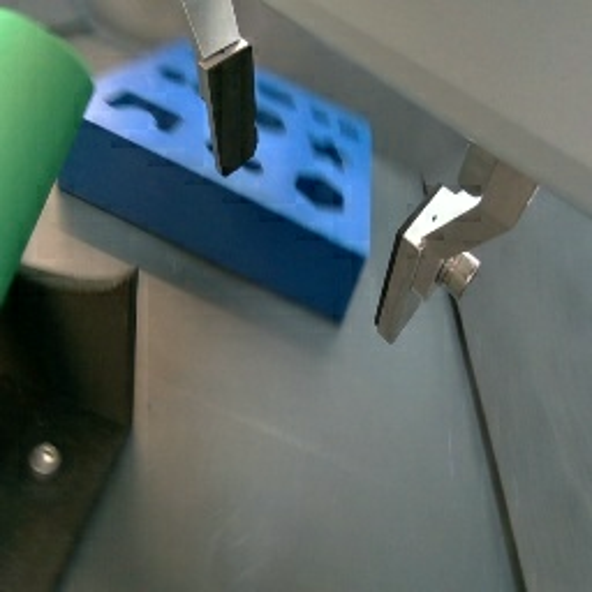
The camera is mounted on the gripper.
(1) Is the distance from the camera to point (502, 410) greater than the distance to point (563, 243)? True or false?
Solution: False.
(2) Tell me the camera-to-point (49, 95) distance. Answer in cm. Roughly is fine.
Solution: 13
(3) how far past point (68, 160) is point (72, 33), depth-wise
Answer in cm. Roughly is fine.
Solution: 20
